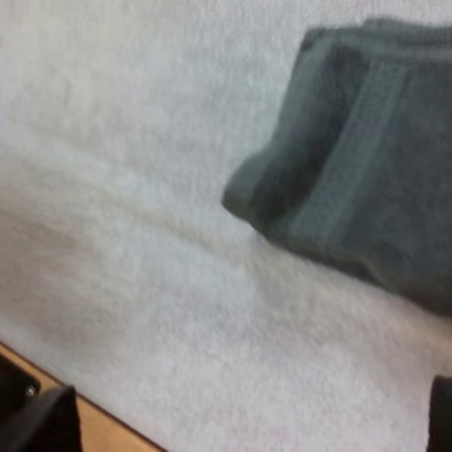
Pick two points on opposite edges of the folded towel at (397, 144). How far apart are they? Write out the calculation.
Physical size ≈ 16.6 cm
Edges: (344, 271), (448, 26)
Apparent size = sqrt((448 - 344)^2 + (271 - 26)^2) = 266 px
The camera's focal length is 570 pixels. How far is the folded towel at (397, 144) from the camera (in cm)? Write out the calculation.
Depth = focal length * physical size / apparent size = 570 * 16.6 / 266 = 35.6 cm
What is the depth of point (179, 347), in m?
0.46
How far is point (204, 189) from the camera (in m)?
0.46
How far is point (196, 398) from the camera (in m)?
0.44
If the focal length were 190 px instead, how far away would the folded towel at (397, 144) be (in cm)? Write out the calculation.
Depth = focal length * physical size / apparent size = 190 * 16.6 / 266 = 11.9 cm
